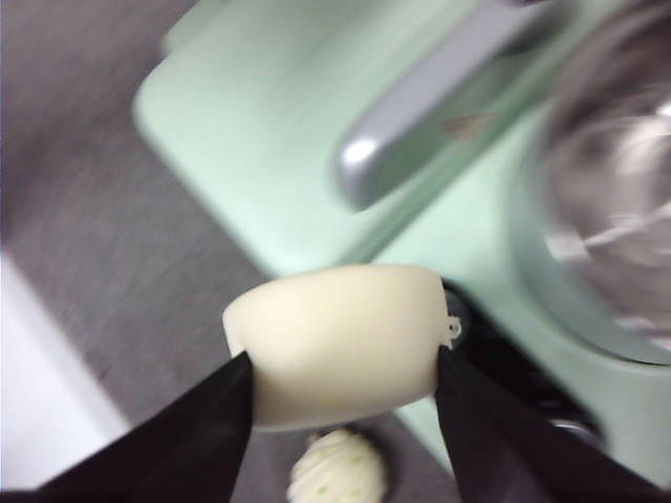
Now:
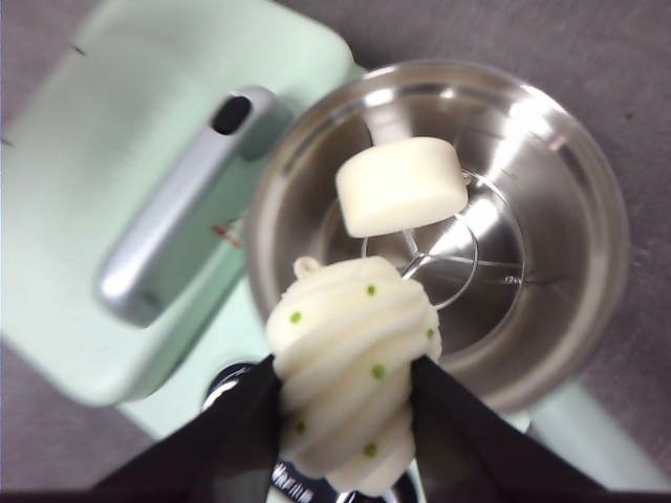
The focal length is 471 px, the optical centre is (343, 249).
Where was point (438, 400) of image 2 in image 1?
on the gripper
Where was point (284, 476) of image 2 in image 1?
hidden
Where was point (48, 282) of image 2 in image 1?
[255, 147]
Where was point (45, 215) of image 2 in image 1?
[260, 78]
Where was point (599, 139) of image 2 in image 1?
out of view
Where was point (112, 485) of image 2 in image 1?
on the gripper
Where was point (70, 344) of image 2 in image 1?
[269, 215]
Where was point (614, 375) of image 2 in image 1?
out of view
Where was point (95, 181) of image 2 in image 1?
[320, 53]
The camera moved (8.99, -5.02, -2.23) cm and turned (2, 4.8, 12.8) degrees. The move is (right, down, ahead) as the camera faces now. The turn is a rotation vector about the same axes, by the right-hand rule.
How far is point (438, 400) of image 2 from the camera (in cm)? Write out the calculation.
Same point in image 1: it moves with the camera, so can't triangulate
Depth ≈ 9.1 cm
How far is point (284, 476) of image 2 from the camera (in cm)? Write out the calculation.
Same point in image 1: hidden, so can't triangulate
Depth ≈ 26.1 cm
